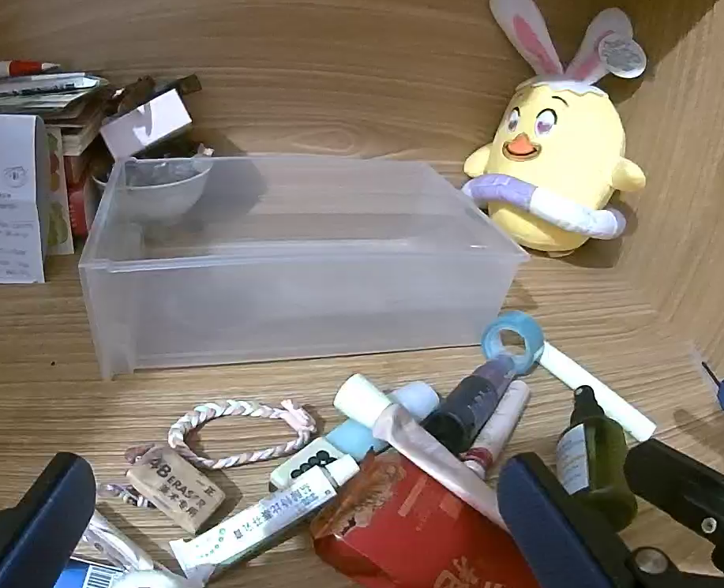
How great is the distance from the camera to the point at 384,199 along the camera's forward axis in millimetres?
417

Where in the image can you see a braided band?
[242, 433]

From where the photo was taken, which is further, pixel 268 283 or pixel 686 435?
pixel 686 435

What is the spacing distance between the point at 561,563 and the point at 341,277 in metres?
0.198

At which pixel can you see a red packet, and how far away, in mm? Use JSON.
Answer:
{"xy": [455, 567], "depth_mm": 177}

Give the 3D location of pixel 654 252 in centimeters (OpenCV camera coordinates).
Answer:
(30.0, -4.5, 42.9)

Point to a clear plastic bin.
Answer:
(298,283)

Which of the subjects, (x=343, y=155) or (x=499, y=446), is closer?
(x=499, y=446)

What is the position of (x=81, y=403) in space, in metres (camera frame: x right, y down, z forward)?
(-0.152, 0.059, 0.228)

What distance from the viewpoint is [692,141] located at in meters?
0.365

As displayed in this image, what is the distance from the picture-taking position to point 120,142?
0.346 meters

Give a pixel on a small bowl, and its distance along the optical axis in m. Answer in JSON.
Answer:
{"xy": [167, 185], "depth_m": 0.348}

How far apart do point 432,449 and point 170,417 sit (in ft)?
0.444

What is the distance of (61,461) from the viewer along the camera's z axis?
0.279 ft

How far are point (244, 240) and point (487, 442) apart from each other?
25.8cm

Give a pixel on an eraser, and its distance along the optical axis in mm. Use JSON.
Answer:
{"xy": [179, 488], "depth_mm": 185}

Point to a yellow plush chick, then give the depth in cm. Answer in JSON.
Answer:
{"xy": [558, 165], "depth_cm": 40.5}

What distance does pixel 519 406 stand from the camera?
10.62 inches

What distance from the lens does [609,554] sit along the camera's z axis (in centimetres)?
6.8

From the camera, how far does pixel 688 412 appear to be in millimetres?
305

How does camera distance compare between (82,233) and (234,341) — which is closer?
(234,341)

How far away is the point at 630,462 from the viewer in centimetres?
13.5

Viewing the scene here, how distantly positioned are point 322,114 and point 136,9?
0.692ft
